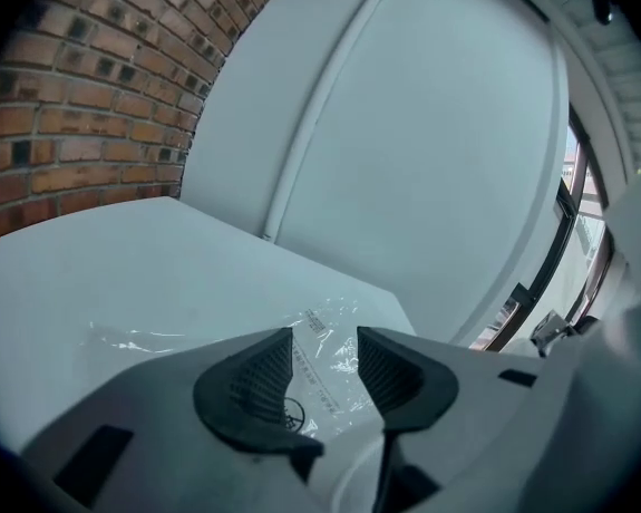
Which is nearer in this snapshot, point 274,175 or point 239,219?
point 274,175

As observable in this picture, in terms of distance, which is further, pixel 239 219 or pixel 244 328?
pixel 239 219

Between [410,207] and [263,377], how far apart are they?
54.1 cm

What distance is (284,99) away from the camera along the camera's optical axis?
0.38m

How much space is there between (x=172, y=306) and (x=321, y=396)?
21.8 centimetres

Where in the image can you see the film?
(190,335)

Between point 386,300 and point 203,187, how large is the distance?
0.70 meters

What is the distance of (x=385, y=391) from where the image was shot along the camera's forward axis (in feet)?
0.21

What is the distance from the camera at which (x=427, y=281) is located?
0.54m

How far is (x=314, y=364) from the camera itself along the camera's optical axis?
202mm

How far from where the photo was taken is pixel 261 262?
1.200ft

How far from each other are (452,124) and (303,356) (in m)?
0.71

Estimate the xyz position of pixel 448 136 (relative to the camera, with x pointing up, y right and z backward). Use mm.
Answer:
(369, 397, -373)

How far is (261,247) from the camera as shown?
428 mm

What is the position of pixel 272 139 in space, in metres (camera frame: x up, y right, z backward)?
(0.344, -0.143, -0.427)

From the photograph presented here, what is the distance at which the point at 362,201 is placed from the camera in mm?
476

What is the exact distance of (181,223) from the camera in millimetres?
349

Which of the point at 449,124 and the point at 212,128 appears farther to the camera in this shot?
the point at 212,128
